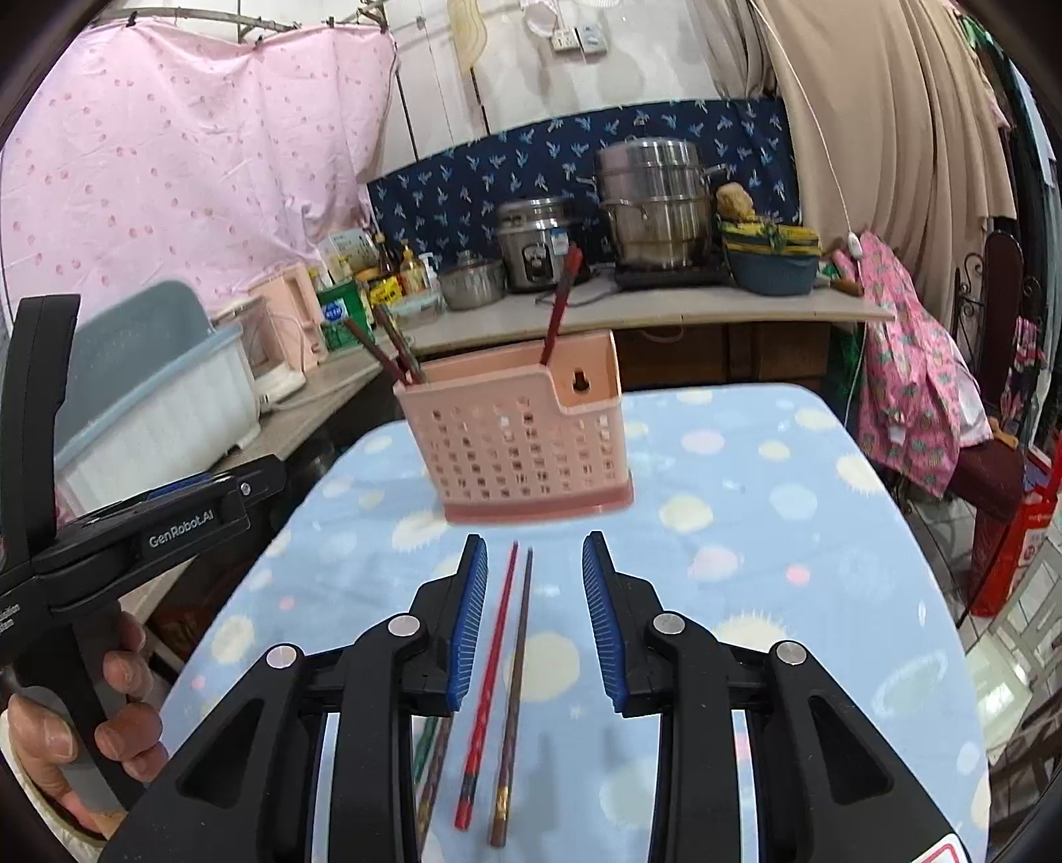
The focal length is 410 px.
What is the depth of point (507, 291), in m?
1.115
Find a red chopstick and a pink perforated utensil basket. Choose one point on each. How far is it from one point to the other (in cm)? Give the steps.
Red chopstick: pixel (473, 759), depth: about 19.3 cm
Pink perforated utensil basket: pixel (518, 439), depth: about 33.4 cm
Difference across the image: about 19.6 cm
Depth difference = 33.4 - 19.3 = 14.1 cm
Distance = sqrt(difference across the image^2 + depth difference^2) = sqrt(19.6^2 + 14.1^2) = 24.1 cm
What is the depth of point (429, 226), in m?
1.274
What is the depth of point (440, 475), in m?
0.376
